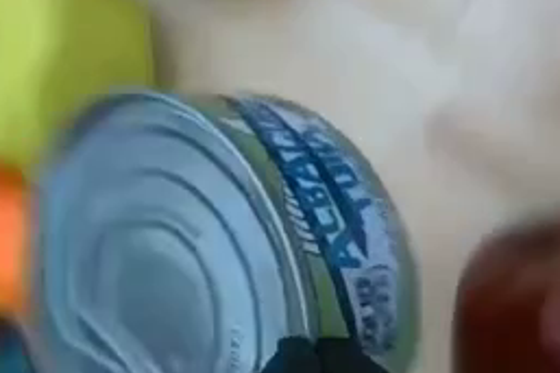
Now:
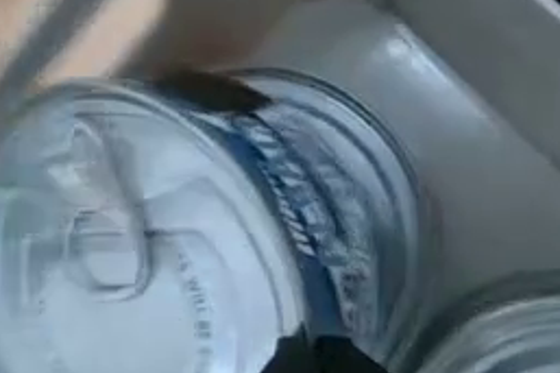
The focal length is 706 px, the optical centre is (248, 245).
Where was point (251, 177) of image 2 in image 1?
moved
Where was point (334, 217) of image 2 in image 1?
moved
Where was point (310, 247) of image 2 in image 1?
moved
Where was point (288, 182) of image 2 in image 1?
moved
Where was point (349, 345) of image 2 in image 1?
on the gripper
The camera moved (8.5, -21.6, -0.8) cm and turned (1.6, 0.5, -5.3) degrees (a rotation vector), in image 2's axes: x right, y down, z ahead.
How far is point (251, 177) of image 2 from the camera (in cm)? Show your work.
Same point in image 1: it moved, so can't triangulate
Estimated depth ≈ 10.9 cm
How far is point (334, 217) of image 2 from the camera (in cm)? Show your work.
Same point in image 1: it moved, so can't triangulate
Estimated depth ≈ 12.1 cm
